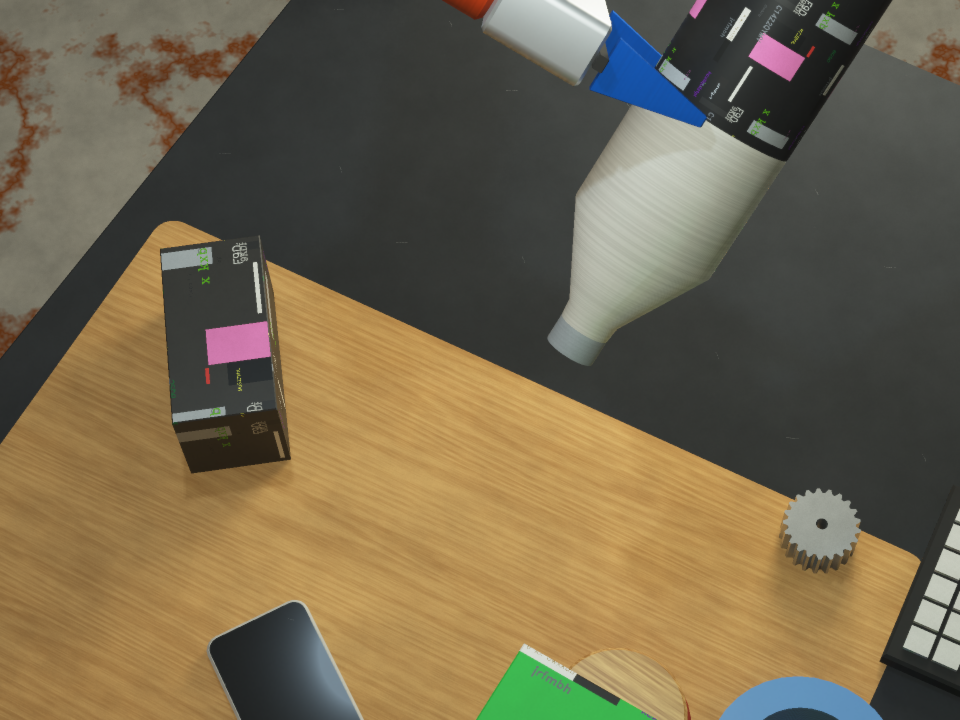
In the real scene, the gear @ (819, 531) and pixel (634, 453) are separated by 0.13m, point to point.
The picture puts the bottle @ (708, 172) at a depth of 0.98m.
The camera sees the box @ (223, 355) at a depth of 1.20m.
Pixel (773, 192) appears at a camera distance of 1.34m.
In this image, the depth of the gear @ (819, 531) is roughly 1.18m.
